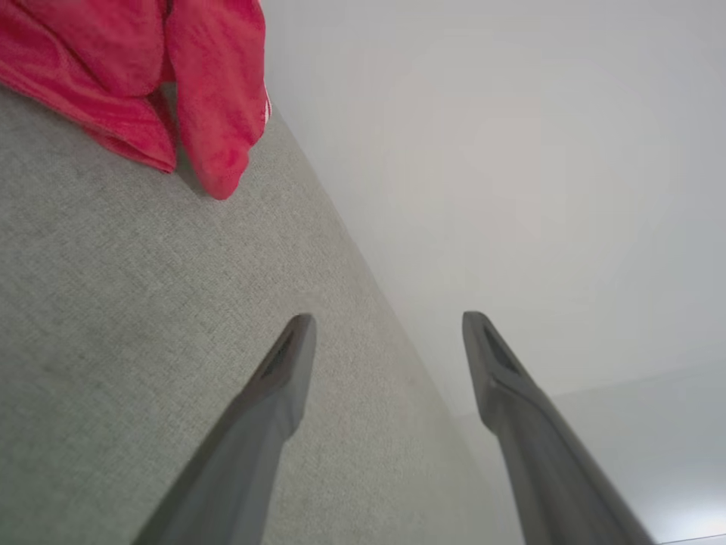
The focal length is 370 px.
Taking depth into account, the point at [162, 110] and the point at [44, 162] are 55 mm apart.
From the lens, the point at [271, 400] is about 76 mm away.
The depth of the point at [162, 110] exceeds that of the point at [240, 427] by 111 mm.
Measured from the camera, the point at [44, 162] is 148 mm away.
